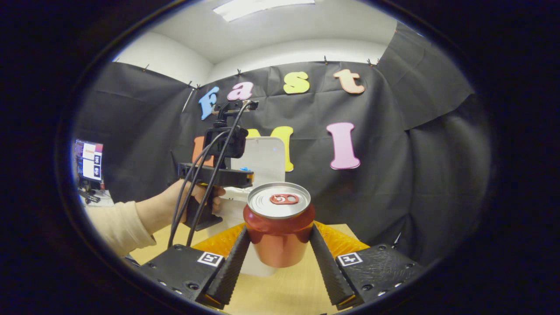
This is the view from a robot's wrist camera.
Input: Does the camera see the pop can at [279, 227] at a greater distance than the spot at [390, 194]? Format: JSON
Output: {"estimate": false}
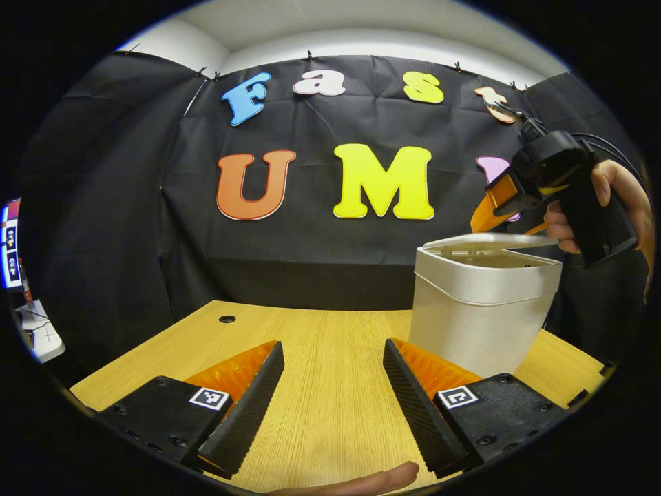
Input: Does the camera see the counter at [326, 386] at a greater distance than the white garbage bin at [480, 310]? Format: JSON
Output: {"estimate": true}
